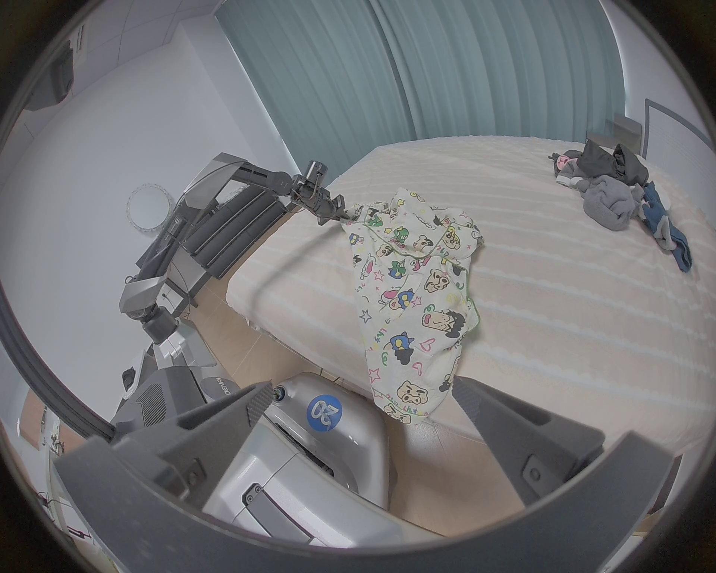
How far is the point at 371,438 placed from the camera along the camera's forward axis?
0.372 metres

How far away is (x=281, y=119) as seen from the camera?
1.725 meters

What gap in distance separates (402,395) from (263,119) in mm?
2846

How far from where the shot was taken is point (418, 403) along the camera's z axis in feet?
0.809

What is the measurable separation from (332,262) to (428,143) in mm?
1109

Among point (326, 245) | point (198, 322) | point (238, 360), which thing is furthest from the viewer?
point (198, 322)

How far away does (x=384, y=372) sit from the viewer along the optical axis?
11.40 inches

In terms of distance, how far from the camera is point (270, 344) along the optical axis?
39.55 inches

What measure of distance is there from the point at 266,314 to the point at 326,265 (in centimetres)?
21.4

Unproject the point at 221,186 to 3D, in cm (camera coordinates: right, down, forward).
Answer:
(-28.9, -21.1, 32.4)

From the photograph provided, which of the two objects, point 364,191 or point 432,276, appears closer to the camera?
point 432,276

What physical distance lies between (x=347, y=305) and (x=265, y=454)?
28.8cm

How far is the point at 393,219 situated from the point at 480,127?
1.388 metres

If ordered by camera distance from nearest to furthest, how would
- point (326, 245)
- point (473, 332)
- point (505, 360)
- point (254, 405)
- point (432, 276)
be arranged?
1. point (254, 405)
2. point (505, 360)
3. point (473, 332)
4. point (432, 276)
5. point (326, 245)

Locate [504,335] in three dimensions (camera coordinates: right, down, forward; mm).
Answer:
(222, 74, 244)

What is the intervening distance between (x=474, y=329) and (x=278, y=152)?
273.0 centimetres

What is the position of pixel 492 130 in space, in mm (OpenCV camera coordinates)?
(976, -1134, 970)

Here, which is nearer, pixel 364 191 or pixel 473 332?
pixel 473 332

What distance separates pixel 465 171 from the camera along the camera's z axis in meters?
0.600

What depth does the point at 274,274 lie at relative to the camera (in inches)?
22.55

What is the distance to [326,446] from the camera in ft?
1.216

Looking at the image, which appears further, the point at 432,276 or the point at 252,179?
the point at 252,179

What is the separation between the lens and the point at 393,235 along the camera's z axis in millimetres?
436
